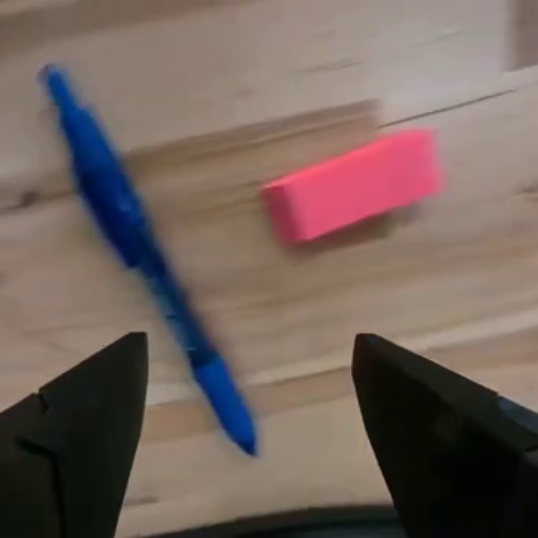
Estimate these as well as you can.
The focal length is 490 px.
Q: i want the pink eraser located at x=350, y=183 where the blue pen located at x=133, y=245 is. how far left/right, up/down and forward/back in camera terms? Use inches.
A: Left 2.8 in, down 0.8 in, forward 0.2 in
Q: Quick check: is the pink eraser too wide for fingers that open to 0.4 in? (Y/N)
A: Y
